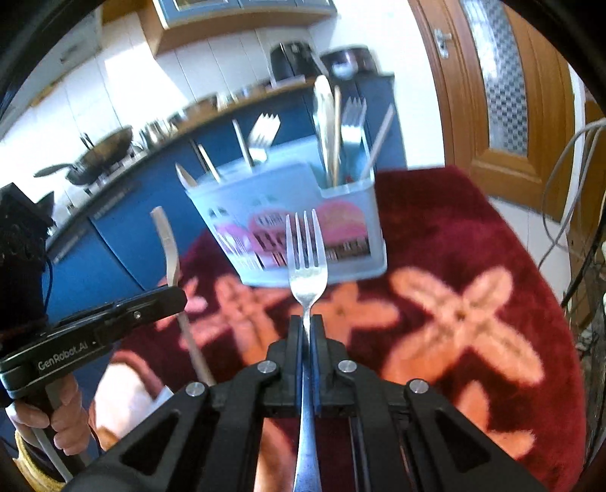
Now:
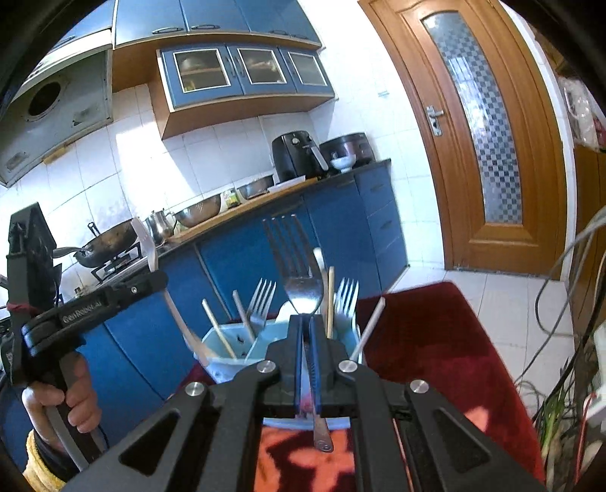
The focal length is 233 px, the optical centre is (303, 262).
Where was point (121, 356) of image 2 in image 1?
[114, 263]
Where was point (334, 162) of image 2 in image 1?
[335, 70]
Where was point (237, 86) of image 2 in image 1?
[235, 2]
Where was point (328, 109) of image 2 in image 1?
[330, 25]
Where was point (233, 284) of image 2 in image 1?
hidden
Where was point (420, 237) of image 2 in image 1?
[422, 152]
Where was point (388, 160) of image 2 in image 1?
[392, 75]
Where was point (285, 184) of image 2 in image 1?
[283, 83]
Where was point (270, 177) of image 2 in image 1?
[268, 82]
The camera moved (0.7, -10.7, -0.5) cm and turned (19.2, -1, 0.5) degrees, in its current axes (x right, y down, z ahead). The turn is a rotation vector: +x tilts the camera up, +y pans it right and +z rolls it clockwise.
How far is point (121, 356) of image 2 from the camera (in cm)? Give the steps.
Same point in image 1: (114, 263)
Lens distortion: too large to triangulate
Depth ≈ 50.1 cm
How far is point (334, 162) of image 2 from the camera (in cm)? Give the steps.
Same point in image 1: (335, 70)
Lens distortion: too large to triangulate
Depth ≈ 114.9 cm
